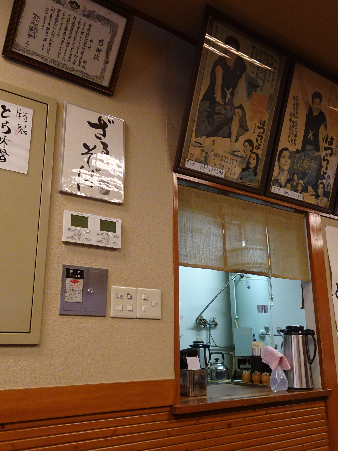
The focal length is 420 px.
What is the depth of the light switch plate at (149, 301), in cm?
170.7
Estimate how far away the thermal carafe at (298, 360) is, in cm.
225.7
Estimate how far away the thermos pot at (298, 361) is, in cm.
225.7
